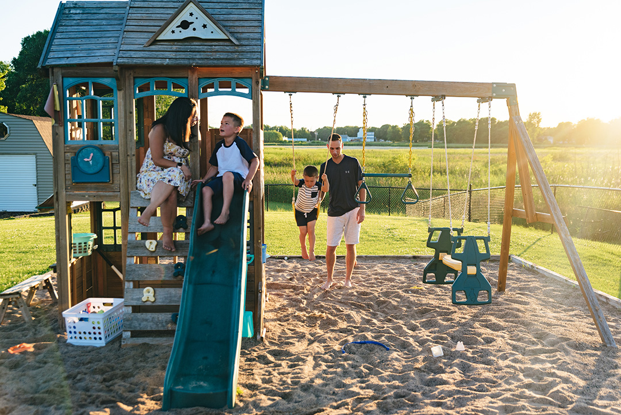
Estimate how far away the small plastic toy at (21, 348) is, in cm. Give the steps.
Edge pixels: (7, 350), (33, 346)
Actual size ≈ 29.1 cm
Size in pixels = √((33 - 7)² + (350 - 346)²) = 26 px
Focal length ≈ 450 px
Distance = focal length · actual size / size in pixels = 450 · 29.1 / 26 = 503.7 cm
